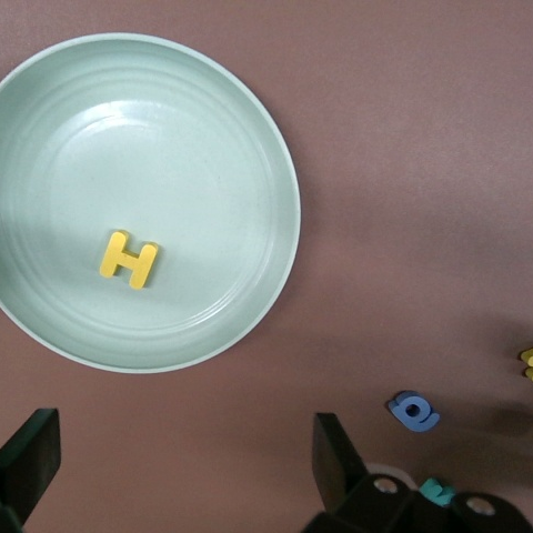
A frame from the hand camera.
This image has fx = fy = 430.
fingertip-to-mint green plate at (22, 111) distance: 20.0 cm
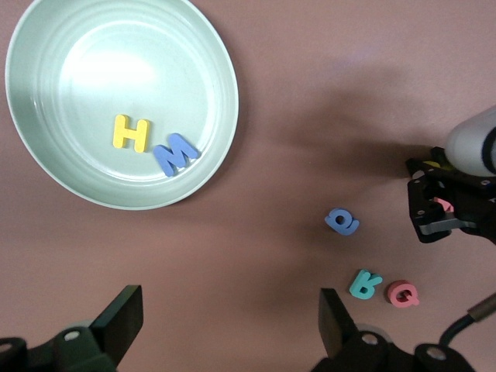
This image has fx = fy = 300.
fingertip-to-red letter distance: 27.7 cm
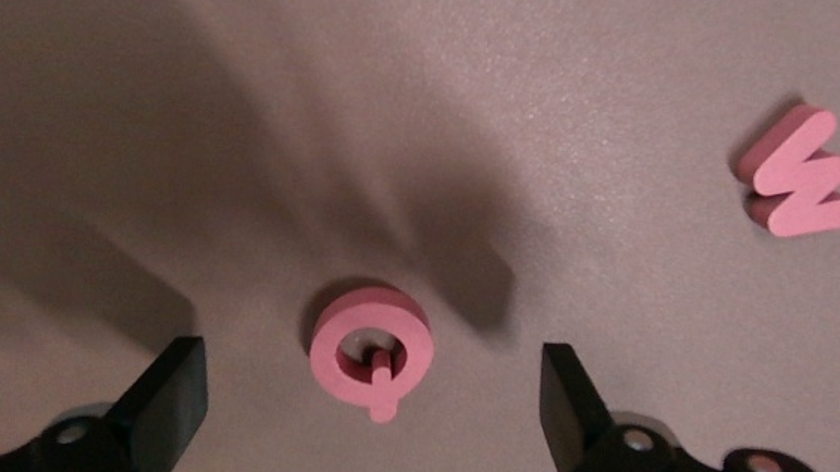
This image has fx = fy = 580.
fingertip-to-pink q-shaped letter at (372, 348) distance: 1.2 cm
